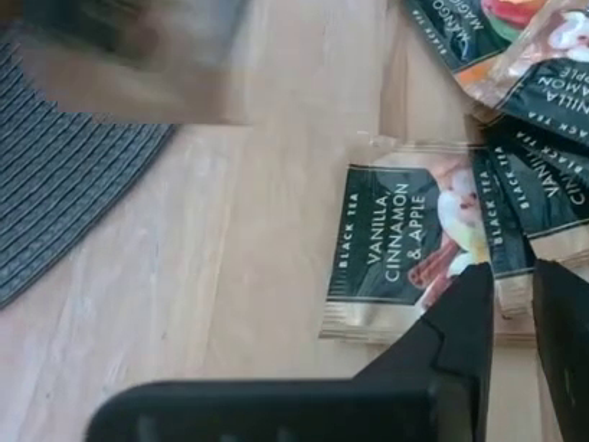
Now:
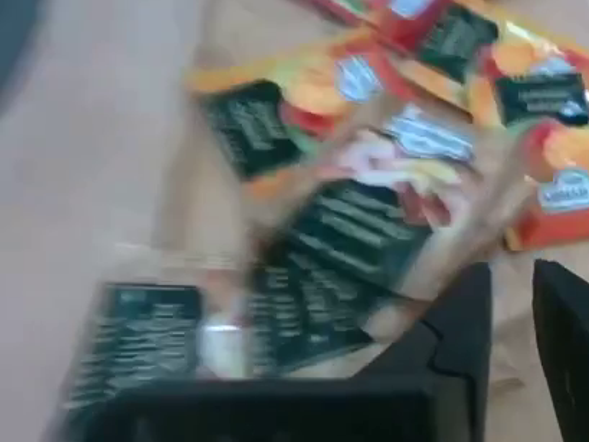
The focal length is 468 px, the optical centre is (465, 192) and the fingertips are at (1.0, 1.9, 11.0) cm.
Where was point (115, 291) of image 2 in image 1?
[357, 172]
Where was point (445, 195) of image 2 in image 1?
out of view
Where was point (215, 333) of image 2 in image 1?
[451, 208]
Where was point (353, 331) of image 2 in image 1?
out of view
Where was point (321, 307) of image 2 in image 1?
[553, 182]
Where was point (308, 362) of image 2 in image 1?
[544, 233]
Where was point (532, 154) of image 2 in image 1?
out of view
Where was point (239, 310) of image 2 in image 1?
[470, 187]
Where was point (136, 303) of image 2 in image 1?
[377, 182]
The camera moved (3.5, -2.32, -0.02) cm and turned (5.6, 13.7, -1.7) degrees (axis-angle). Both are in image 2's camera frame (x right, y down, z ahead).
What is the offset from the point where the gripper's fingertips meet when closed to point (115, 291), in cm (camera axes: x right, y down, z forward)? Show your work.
Match in image 1: (357, 172)
Lens distortion: small
Without the rotation = (357, 172) rotated by (-5.6, -13.7, 1.7) degrees = (230, 213)
Parallax in x = 230 − 115 = 115 px
Pixels from centre = 230 − 465 = -235 px
Depth = (focal length × move right − pixels from centre × move ahead) ÷ parallax = (468 × 3.5 − (-235) × (-0.02)) ÷ 115 = (1638 − 4.7) ÷ 115 = 1633.3 ÷ 115 = 14.2 cm
Right of the camera = (x − centre x) × depth ÷ focal length = (115 − 465) × 14.2 ÷ 468 = -10.6 cm
Down from the camera = (y − centre y) × depth ÷ focal length = (291 − 192) × 14.2 ÷ 468 = 3.0 cm
Offset = (right, down, depth) − fingertips = (-10.6, 3.0, 14.2) − (1.0, 1.9, 11.0) = (-11.6, 1.1, 3.2) cm
Is that point where the fingertips would close? no
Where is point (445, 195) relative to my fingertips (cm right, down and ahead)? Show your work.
Match in image 1: out of view, so can't triangulate
Depth ≈ 17.6 cm
Right of the camera = (x − centre x) × depth ÷ focal length = (445 − 465) × 17.6 ÷ 468 = -0.8 cm
Down from the camera = (y − centre y) × depth ÷ focal length = (195 − 192) × 17.6 ÷ 468 = 0.1 cm
Offset = (right, down, depth) − fingertips = (-0.8, 0.1, 17.6) − (1.0, 1.9, 11.0) = (-1.8, -1.8, 6.6) cm
Is that point where the fingertips would close? no
